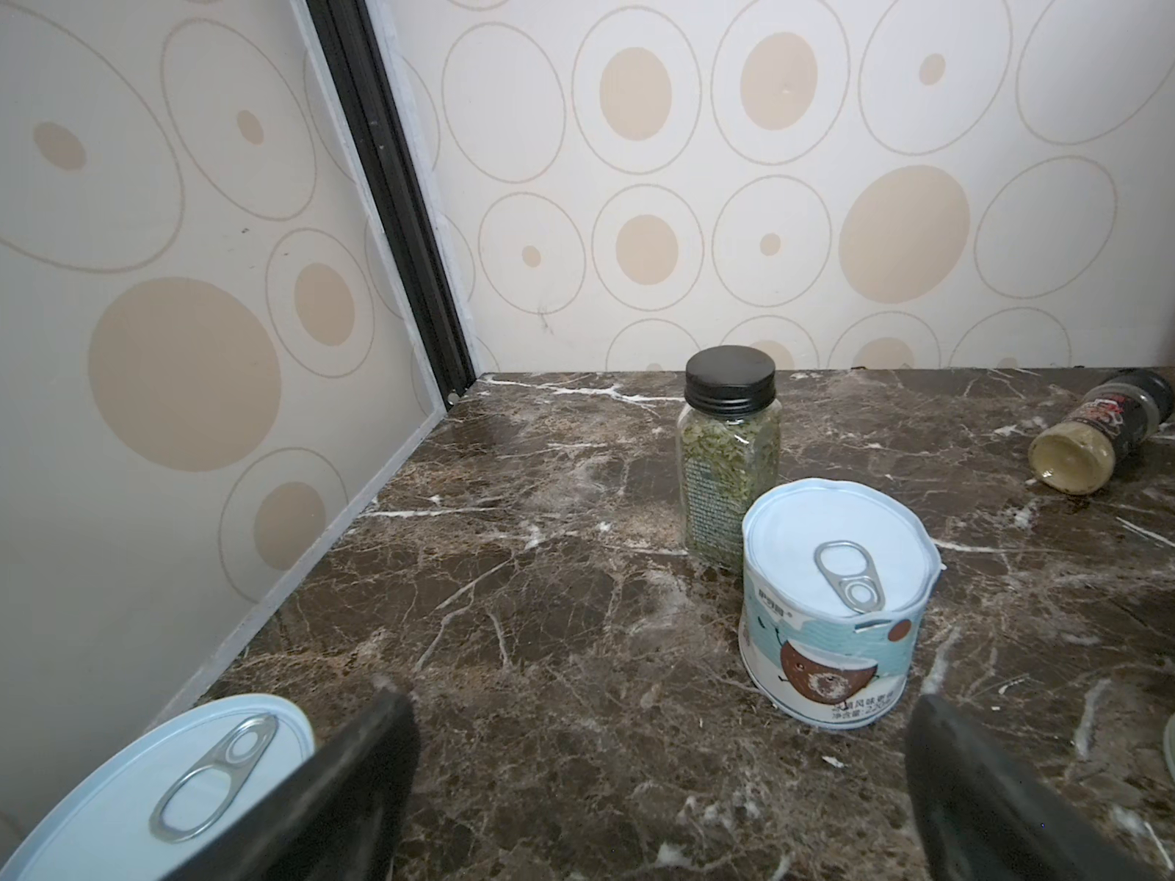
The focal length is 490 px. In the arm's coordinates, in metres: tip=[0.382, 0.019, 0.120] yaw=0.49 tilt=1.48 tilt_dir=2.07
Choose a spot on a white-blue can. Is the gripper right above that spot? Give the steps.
White-blue can: pixel (845, 567)
Going straight down, the gripper lands: below the image
Gap right in the image ≈ 0.069 m
Gap up in the image ≈ 0.083 m
Image right, in the arm's axes = (cos(yaw), sin(yaw)) = (cos(0.49), sin(0.49)) = (0.882, 0.471)
Image up, in the arm's axes = (-sin(yaw), cos(yaw)) = (-0.471, 0.882)
Move = gap right × image right + gap up × image up = 0.069 × (0.882, 0.471) + 0.083 × (-0.471, 0.882) = (0.022, 0.106) m
Goal = tip + move = (0.382, 0.019) + (0.022, 0.106) = (0.404, 0.125) m
Length of the move = √(0.022² + 0.106²) = 0.108 m
Lined up (within 0.02 m)? 0.108 ≥ 0.02, so no
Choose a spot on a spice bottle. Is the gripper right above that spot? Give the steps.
Spice bottle: pixel (1075, 454)
Going straight down, the gripper lands: below the image
Gap right in the image ≈ 0.239 m
Gap up in the image ≈ 0.185 m
Image right, in the arm's axes = (cos(yaw), sin(yaw)) = (cos(0.49), sin(0.49)) = (0.882, 0.471)
Image up, in the arm's axes = (-sin(yaw), cos(yaw)) = (-0.471, 0.882)
Move = gap right × image right + gap up × image up = 0.239 × (0.882, 0.471) + 0.185 × (-0.471, 0.882) = (0.124, 0.276) m
Goal = tip + move = (0.382, 0.019) + (0.124, 0.276) = (0.506, 0.295) m
Length of the move = √(0.124² + 0.276²) = 0.303 m
Lined up (within 0.02 m)? 0.303 ≥ 0.02, so no
